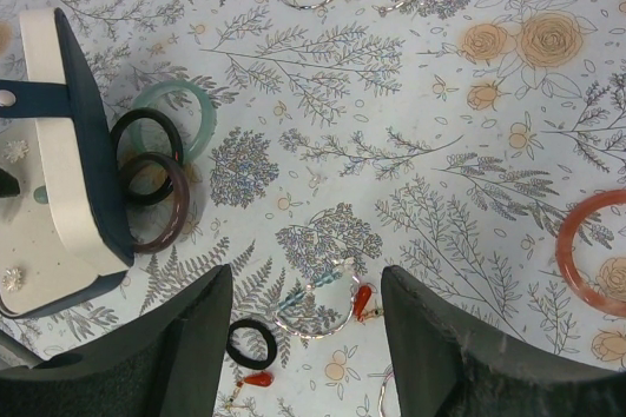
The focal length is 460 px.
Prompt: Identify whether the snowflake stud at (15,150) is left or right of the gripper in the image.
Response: Left

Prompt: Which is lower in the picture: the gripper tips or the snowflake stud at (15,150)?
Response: The gripper tips

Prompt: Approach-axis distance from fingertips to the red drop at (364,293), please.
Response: 7.7 centimeters

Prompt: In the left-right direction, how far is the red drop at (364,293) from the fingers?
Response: Right by 3.7 centimeters

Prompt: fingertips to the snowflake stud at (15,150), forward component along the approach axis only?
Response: 20.0 centimeters

